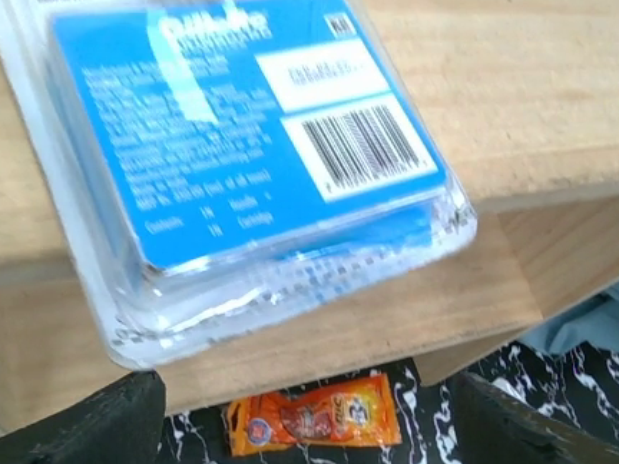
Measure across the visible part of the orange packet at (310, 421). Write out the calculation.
Physical size ~ 16.9 cm
Opposite edges: (230, 435), (394, 408)
Size in pixels = sqrt((394 - 230)**2 + (435 - 408)**2) = 166 px
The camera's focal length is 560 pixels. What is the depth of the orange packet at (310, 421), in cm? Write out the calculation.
Distance from the camera = focal length * physical size / size in pixels = 560 * 16.9 / 166 = 57.0 cm
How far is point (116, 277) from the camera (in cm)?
12.3
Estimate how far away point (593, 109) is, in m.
0.20
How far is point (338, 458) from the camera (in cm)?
56.9
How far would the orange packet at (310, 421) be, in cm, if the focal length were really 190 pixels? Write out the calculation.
Distance from the camera = focal length * physical size / size in pixels = 190 * 16.9 / 166 = 19.3 cm
